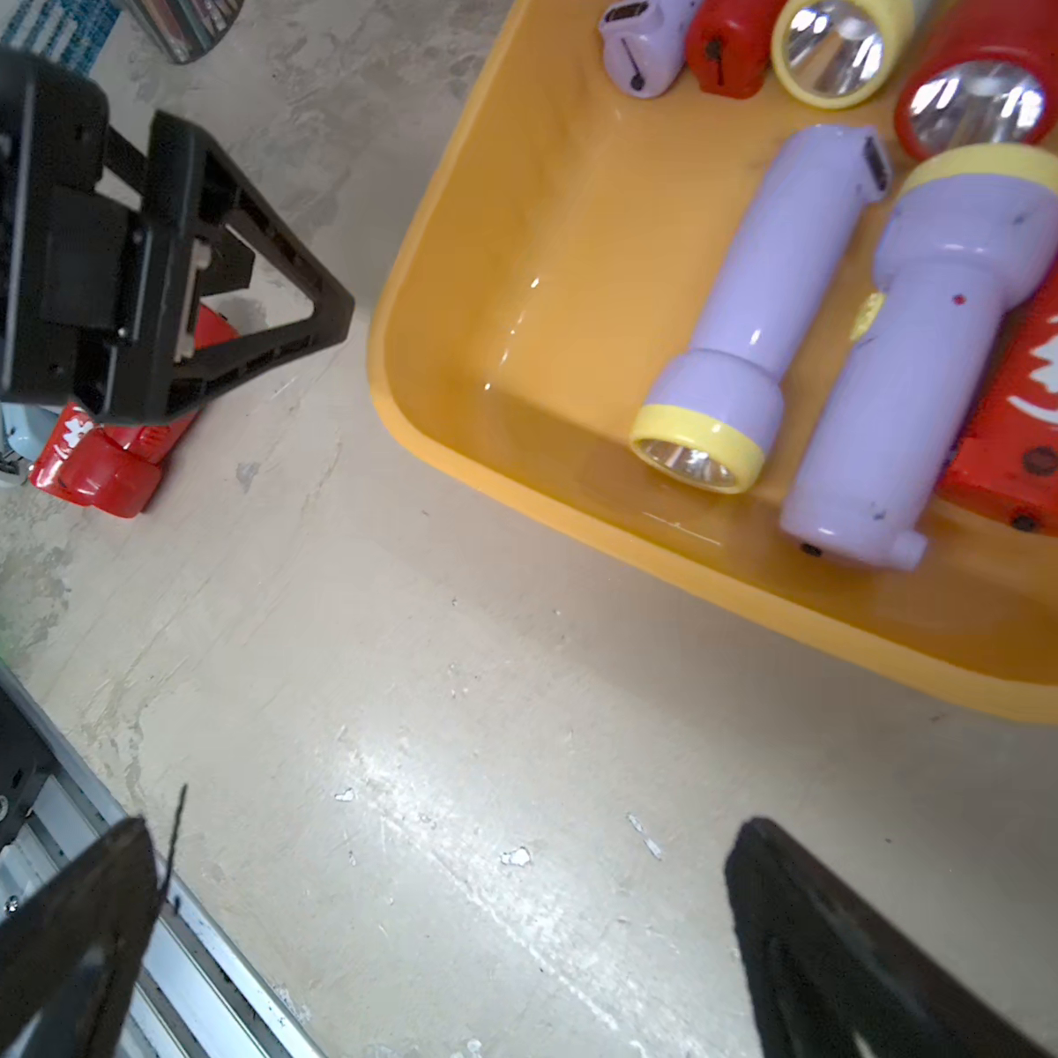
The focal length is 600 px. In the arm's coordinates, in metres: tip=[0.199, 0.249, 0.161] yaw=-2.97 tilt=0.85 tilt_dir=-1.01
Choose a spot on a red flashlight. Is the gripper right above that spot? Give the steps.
Red flashlight: pixel (1004, 56)
Where the gripper would land: (604, 784)
Gap right in the picture ≈ 0.147 m
Gap up in the picture ≈ 0.209 m
Picture right, in the arm's axes = (cos(yaw), sin(yaw)) = (cos(-2.97), sin(-2.97)) = (-0.985, -0.171)
Picture up, in the arm's axes = (-sin(yaw), cos(yaw)) = (0.171, -0.985)
Move = gap right × picture right + gap up × picture up = 0.147 × (-0.985, -0.171) + 0.209 × (0.171, -0.985) = (-0.109, -0.231) m
Target = tip + move = (0.199, 0.249) + (-0.109, -0.231) = (0.090, 0.018) m
Distance to move = √((-0.109)² + (-0.231)²) = 0.255 m
Lined up (within 0.02 m)? 0.255 ≥ 0.02, so no
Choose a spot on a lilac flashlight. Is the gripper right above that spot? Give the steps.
Lilac flashlight: pixel (975, 233)
Where the gripper would land: (604, 784)
Gap right in the picture ≈ 0.130 m
Gap up in the picture ≈ 0.155 m
Picture right, in the arm's axes = (cos(yaw), sin(yaw)) = (cos(-2.97), sin(-2.97)) = (-0.985, -0.171)
Picture up, in the arm's axes = (-sin(yaw), cos(yaw)) = (0.171, -0.985)
Move = gap right × picture right + gap up × picture up = 0.130 × (-0.985, -0.171) + 0.155 × (0.171, -0.985) = (-0.102, -0.175) m
Target = tip + move = (0.199, 0.249) + (-0.102, -0.175) = (0.097, 0.074) m
Distance to move = √((-0.102)² + (-0.175)²) = 0.203 m
Lined up (within 0.02 m)? 0.203 ≥ 0.02, so no
